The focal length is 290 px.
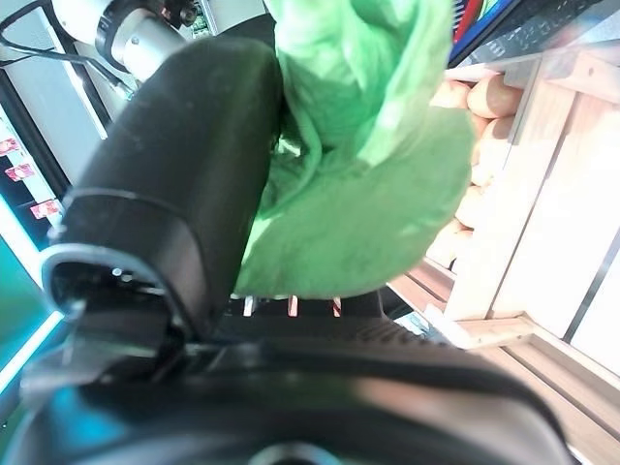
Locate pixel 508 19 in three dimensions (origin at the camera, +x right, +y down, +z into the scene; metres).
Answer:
(0.375, -0.363, 0.482)

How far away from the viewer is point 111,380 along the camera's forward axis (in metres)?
0.052

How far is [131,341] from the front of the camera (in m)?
0.052

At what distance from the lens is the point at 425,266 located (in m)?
0.525

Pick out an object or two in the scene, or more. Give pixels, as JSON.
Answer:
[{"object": "green leaf", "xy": [369, 184]}]

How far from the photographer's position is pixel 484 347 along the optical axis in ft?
1.205

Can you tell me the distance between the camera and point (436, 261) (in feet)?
1.783

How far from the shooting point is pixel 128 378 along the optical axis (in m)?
0.051

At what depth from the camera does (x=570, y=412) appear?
11.25 inches

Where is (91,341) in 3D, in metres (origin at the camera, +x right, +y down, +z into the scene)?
(-0.033, 0.018, 0.051)

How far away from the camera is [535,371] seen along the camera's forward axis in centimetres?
33.2
